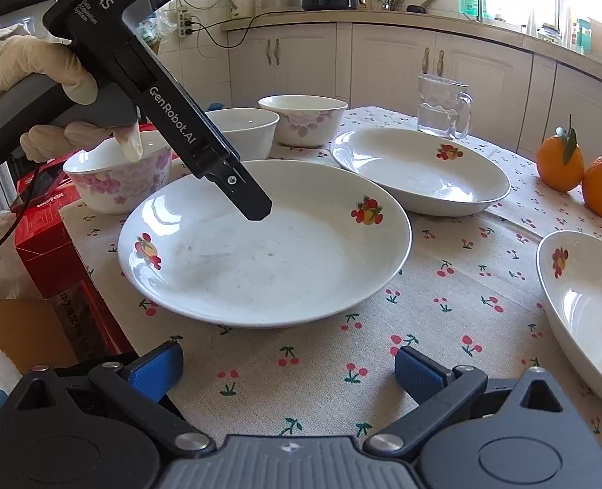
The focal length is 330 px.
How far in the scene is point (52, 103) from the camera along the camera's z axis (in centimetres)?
14.3

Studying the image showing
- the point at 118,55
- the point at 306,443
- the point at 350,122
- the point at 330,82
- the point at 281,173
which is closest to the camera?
the point at 306,443

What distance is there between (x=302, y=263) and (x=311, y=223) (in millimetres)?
45

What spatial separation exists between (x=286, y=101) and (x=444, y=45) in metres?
0.95

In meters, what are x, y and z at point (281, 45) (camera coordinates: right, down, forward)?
(-0.087, -1.016, 1.457)

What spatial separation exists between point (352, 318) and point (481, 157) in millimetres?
271

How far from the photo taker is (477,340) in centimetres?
16.2

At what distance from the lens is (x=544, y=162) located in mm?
358

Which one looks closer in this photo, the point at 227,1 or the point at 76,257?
the point at 76,257

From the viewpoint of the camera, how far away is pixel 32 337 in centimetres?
43.9

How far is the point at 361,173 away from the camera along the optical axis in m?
0.33

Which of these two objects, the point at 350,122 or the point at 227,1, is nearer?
the point at 350,122

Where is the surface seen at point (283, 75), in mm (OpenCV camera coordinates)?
(-85, -885, 1558)

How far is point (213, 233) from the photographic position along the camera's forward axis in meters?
0.23

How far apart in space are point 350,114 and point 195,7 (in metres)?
1.52

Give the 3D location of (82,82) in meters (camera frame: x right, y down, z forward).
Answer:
(-0.119, -0.093, 0.137)

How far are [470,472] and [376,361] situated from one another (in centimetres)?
11.4

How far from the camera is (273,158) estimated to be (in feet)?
1.22

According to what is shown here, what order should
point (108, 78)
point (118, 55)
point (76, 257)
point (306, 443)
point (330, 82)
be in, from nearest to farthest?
point (306, 443), point (118, 55), point (108, 78), point (76, 257), point (330, 82)

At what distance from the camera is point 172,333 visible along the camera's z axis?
16.2cm

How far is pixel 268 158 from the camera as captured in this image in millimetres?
373

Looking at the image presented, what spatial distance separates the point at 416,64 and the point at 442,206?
113.7 cm

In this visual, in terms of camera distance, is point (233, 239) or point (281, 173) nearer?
point (233, 239)
